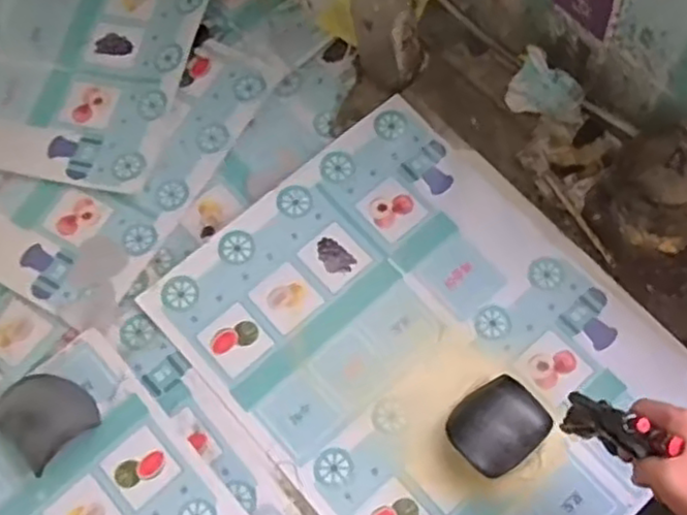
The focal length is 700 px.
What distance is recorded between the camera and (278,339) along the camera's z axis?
80.3cm

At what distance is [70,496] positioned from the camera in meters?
0.761

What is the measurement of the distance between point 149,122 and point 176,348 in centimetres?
29.9

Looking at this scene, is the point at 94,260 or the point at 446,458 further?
the point at 94,260

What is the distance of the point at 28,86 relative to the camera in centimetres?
99.9

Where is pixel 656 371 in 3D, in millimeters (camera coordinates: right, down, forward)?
(335, 121, 707)

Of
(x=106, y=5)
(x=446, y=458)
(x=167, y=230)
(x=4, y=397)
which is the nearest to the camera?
(x=446, y=458)

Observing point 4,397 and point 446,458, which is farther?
point 4,397

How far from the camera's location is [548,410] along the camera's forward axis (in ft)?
2.274

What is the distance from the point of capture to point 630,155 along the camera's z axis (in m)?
0.698

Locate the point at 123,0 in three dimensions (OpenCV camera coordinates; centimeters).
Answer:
(-28.0, -33.4, 102.3)

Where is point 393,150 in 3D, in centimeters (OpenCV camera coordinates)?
(6.3, -12.8, 86.6)

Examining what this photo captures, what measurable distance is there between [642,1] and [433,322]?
0.395m

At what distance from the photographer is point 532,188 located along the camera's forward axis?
821 millimetres

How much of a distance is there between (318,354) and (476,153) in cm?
30.8

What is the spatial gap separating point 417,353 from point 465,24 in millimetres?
444

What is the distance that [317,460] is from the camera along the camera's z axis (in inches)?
29.05

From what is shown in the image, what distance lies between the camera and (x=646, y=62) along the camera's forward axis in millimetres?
744

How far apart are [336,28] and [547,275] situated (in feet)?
1.410

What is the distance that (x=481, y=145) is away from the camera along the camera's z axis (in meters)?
0.859

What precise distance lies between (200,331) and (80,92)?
0.373 metres

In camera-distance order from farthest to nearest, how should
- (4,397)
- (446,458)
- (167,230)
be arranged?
(167,230), (4,397), (446,458)

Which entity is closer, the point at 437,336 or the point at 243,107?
the point at 437,336
